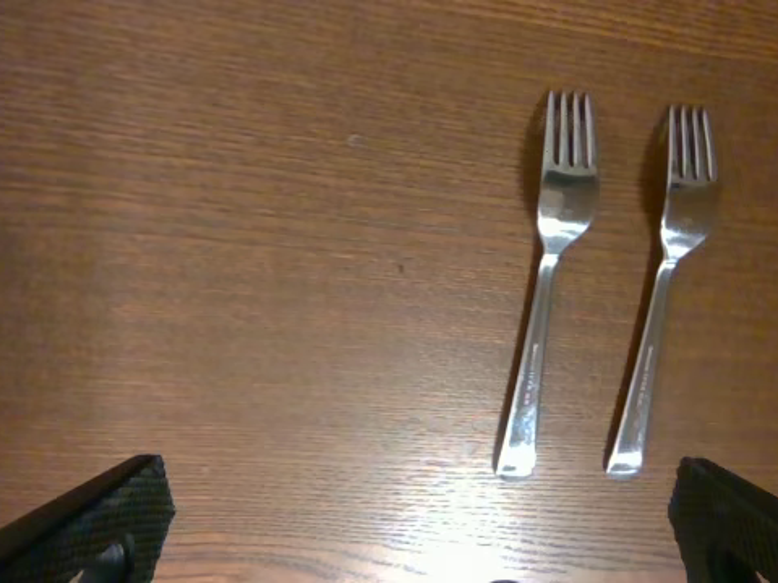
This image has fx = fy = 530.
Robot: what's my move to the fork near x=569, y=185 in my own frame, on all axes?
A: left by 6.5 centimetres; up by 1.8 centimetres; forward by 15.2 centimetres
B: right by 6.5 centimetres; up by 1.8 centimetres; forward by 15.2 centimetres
B: right by 6.5 centimetres; up by 1.8 centimetres; forward by 15.2 centimetres
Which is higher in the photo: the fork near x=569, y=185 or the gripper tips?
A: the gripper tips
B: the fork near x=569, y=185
B: the fork near x=569, y=185
